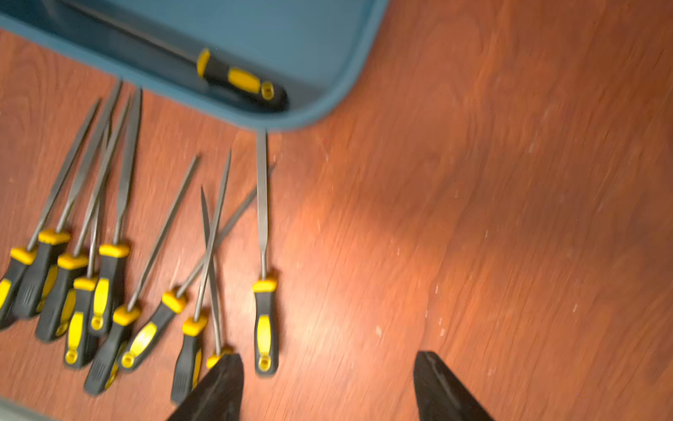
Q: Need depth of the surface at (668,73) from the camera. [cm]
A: 20.0cm.
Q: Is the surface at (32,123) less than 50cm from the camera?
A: Yes.
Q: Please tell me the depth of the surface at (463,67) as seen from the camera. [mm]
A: 199mm.
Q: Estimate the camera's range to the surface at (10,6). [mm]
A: 181mm.
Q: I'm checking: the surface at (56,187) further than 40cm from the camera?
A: No.
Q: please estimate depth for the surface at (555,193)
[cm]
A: 20.5cm.
